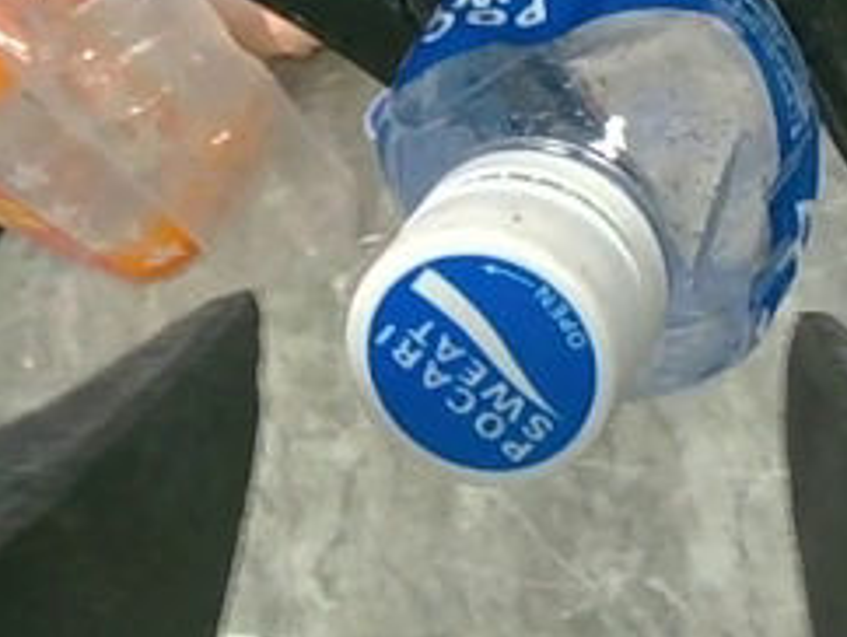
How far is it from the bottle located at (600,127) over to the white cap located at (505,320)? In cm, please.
Between the bottle located at (600,127) and the white cap located at (505,320), the distance is 4.0 cm.
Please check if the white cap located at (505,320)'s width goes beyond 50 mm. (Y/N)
N
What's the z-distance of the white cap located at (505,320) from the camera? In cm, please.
Measured from the camera, the white cap located at (505,320) is 13.8 cm away.
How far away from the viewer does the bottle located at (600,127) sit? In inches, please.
The distance between the lens and the bottle located at (600,127) is 6.7 in.
